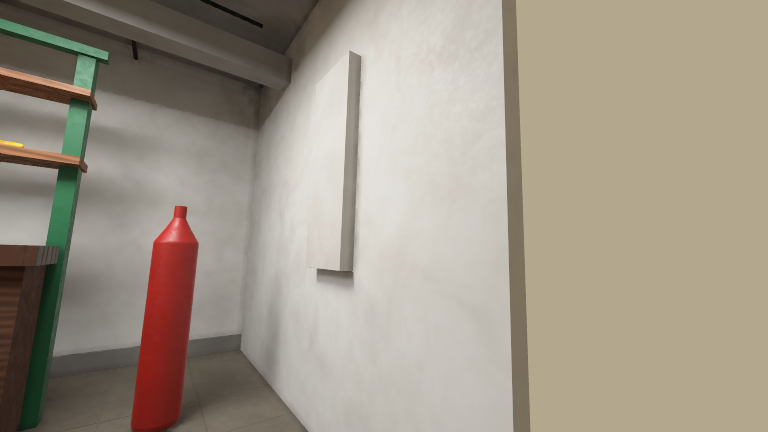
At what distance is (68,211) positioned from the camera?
219.0cm

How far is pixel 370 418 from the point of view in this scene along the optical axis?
1.52 meters

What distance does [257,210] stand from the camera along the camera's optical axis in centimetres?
373.3

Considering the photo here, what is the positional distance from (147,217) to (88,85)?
4.855ft

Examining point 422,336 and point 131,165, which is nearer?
point 422,336

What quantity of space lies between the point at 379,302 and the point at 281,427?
1.34 meters

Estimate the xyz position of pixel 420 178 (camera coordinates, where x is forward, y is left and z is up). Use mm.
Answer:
(1395, -168, 173)

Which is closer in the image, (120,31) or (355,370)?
(355,370)

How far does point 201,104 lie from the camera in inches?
147.60

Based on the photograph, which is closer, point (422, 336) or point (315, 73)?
point (422, 336)

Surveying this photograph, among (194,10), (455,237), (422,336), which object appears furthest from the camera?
(194,10)

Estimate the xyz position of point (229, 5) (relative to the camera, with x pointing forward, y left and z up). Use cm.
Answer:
(279.8, 142.9, 194.7)

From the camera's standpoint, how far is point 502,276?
3.339 ft

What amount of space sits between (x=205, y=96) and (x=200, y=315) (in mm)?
2673

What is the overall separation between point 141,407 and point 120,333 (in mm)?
1629

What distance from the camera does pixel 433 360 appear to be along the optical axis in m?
1.22

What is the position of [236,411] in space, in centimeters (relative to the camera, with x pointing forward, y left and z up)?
(228.2, 111.3, -147.5)

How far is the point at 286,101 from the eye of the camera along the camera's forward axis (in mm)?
3207

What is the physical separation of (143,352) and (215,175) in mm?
2310

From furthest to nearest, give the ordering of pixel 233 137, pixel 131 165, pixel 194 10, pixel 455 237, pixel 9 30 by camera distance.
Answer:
pixel 233 137
pixel 131 165
pixel 194 10
pixel 9 30
pixel 455 237

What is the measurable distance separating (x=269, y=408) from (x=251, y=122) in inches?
133.22

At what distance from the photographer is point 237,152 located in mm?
3949

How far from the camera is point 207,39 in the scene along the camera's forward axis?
8.898ft
